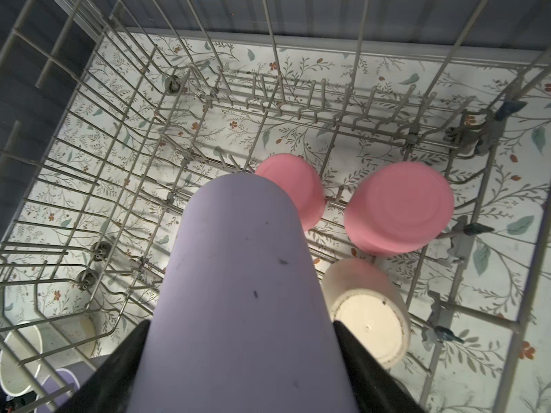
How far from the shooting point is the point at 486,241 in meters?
0.31

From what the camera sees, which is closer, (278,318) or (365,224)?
(278,318)

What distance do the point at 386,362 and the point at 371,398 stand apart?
0.035 ft

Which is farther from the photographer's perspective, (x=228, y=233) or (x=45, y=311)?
(x=45, y=311)

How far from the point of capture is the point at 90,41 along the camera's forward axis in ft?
1.94

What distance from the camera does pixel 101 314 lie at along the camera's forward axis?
379mm

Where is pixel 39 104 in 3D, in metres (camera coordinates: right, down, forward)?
(-0.621, -0.252, 0.517)

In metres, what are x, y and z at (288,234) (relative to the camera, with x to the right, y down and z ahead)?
(0.004, 0.011, 0.100)

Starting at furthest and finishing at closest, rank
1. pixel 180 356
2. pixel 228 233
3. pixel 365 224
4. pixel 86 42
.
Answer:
1. pixel 86 42
2. pixel 365 224
3. pixel 228 233
4. pixel 180 356

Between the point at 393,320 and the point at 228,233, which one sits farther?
the point at 393,320

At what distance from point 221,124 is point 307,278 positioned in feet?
1.28

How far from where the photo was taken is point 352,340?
9.3 centimetres

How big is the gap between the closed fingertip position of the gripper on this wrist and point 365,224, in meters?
0.15

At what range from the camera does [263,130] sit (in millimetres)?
401

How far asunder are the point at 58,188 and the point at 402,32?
0.73 metres

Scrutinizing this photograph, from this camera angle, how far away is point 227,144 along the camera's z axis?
40.8cm

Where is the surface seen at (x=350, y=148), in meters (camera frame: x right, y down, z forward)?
(0.109, -0.082, 0.366)

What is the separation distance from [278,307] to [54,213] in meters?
0.62

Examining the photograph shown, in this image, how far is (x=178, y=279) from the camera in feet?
0.26

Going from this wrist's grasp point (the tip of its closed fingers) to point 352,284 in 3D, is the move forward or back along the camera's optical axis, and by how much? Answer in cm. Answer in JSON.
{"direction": "forward", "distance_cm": 10.1}

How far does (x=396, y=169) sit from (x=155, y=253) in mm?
377

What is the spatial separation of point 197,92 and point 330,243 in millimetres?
369

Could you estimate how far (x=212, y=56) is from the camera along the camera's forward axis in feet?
1.51

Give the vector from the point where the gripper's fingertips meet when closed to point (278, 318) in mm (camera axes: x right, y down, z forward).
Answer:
(16, -18, -26)

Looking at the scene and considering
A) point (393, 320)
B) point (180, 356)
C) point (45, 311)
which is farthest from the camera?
point (45, 311)

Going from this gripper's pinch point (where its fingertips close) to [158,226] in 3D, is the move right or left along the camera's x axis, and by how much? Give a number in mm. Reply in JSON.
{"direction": "left", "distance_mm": 185}

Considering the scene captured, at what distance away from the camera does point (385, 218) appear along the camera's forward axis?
196 mm
